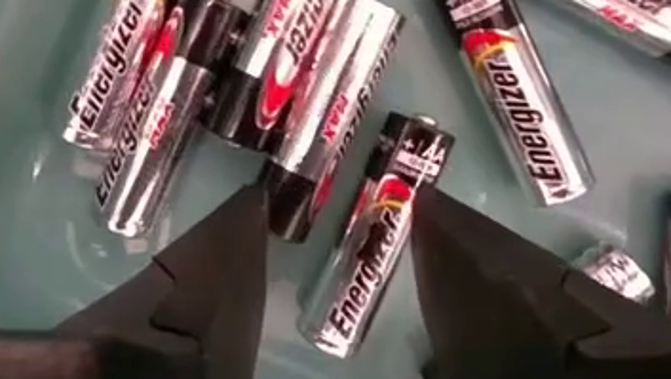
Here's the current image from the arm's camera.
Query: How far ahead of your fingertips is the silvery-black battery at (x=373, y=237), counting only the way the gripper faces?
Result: 0.006 metres
